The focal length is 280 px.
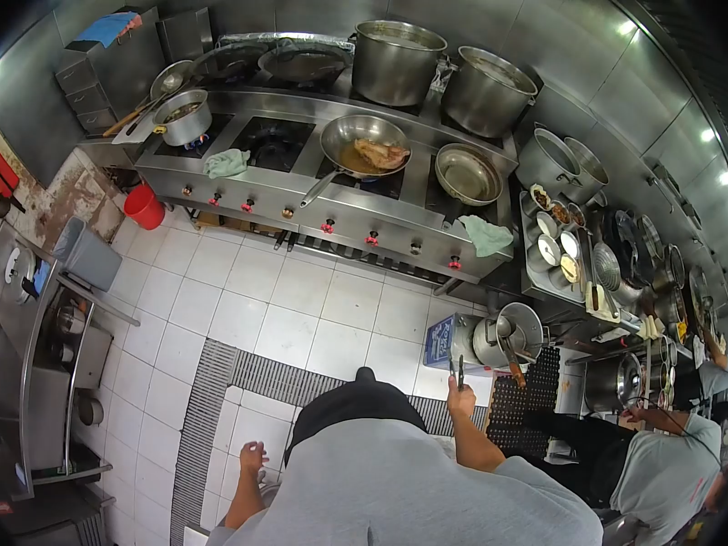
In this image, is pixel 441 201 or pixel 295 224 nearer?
pixel 441 201

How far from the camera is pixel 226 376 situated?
53.23 inches

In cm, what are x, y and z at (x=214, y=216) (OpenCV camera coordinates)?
(-88.2, -34.6, 146.7)

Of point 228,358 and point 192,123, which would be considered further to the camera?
point 228,358

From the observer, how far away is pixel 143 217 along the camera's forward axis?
1.422 m

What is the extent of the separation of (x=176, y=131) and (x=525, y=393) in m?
2.398

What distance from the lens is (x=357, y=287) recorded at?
1647mm

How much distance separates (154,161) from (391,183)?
1135 millimetres

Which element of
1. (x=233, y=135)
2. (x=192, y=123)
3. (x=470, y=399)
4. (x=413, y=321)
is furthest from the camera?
(x=413, y=321)

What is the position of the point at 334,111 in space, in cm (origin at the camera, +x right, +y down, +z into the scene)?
(-12.7, -74.4, 112.4)

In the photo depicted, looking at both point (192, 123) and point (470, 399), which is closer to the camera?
point (470, 399)

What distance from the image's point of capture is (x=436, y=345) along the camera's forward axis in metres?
1.384

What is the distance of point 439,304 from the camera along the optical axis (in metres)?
1.693

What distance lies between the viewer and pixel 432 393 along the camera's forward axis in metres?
1.429

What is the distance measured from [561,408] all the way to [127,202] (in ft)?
11.215

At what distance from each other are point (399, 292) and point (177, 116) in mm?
1528

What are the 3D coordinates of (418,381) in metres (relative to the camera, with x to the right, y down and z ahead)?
(0.308, 0.609, 1.469)

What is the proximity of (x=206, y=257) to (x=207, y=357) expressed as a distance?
2.072 ft

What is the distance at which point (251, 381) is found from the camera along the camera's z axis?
4.495 ft

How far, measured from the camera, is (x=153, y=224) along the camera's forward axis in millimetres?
1533

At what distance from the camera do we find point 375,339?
1.534 m

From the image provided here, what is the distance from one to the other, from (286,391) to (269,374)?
0.449 ft

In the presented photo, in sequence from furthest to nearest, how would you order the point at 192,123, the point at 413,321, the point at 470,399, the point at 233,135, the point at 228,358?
the point at 413,321 > the point at 228,358 > the point at 233,135 > the point at 192,123 > the point at 470,399
